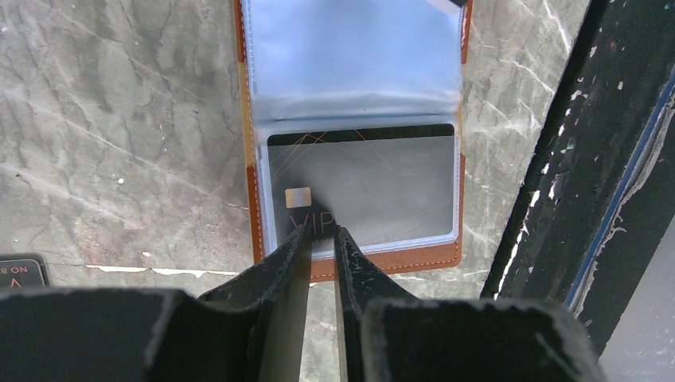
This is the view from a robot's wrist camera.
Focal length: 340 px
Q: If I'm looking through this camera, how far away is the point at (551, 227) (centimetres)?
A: ~21.3 cm
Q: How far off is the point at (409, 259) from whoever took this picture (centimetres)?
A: ~16.9 cm
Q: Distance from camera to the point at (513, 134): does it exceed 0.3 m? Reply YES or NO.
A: NO
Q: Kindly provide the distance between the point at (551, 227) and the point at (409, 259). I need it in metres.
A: ~0.108 m
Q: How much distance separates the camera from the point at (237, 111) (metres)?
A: ~0.148 m
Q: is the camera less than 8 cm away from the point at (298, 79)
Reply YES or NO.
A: NO
